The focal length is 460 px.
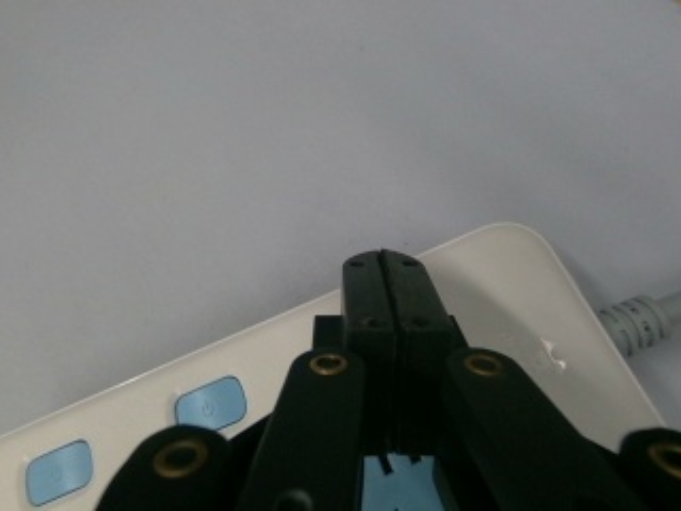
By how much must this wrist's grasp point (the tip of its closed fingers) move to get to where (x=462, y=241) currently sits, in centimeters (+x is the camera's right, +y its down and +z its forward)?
(2.4, -1.0, 0.4)

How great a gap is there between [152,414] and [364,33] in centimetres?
15.5

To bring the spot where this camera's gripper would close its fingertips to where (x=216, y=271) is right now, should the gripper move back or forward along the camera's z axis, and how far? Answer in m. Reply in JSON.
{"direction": "forward", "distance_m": 0.046}

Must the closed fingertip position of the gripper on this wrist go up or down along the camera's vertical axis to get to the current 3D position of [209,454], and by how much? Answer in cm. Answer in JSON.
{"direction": "down", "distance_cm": 1.7}

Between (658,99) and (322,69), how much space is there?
0.379ft

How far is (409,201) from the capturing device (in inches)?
6.04

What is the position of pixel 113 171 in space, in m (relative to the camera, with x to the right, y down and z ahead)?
(-0.091, -0.034, 0.183)

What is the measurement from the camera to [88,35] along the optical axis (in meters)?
0.217

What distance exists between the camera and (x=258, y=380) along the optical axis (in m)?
0.113

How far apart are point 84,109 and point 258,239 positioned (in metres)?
0.110

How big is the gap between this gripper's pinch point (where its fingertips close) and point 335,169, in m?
0.063

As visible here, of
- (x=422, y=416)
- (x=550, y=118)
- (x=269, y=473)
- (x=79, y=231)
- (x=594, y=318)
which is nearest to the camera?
(x=269, y=473)

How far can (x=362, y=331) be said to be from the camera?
0.243 ft

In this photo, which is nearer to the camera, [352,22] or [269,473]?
[269,473]

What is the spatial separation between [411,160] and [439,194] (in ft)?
0.053

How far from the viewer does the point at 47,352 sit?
16.0 centimetres

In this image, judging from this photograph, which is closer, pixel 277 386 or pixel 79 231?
pixel 277 386

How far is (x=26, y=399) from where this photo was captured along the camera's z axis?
0.155 metres

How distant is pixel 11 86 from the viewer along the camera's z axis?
0.215m

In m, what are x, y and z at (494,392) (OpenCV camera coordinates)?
(0.021, 0.019, 0.063)

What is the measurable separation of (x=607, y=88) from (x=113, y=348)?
18.7cm

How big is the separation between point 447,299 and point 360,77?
0.102 m

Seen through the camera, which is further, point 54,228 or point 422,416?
point 54,228

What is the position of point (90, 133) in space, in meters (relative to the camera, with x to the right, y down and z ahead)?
(-0.106, -0.052, 0.193)

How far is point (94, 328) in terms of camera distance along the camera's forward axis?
0.523 ft

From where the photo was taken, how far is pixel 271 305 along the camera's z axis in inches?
5.88

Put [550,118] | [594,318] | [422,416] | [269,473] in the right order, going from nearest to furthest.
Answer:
[269,473]
[422,416]
[594,318]
[550,118]
